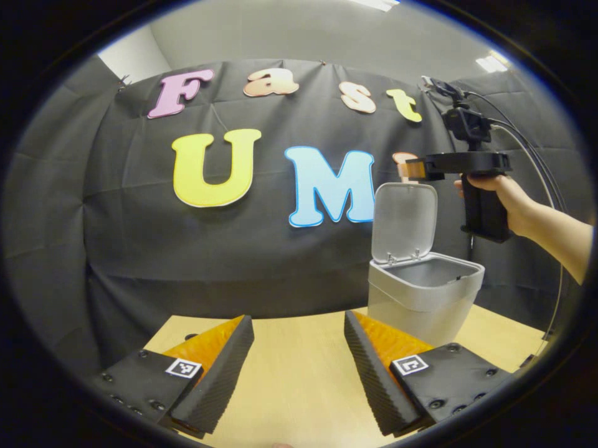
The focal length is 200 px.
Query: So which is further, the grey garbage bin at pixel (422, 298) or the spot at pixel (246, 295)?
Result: The spot at pixel (246, 295) is the more distant one.
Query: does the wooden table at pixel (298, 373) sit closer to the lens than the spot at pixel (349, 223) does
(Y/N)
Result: Y
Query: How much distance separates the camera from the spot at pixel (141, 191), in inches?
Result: I'd estimate 21.3 in.
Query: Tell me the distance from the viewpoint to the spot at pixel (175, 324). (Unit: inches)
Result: Approximately 20.6 in.
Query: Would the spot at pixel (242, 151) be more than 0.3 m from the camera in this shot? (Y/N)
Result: Y
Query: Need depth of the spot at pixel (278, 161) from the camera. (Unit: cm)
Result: Estimated at 64.3 cm.
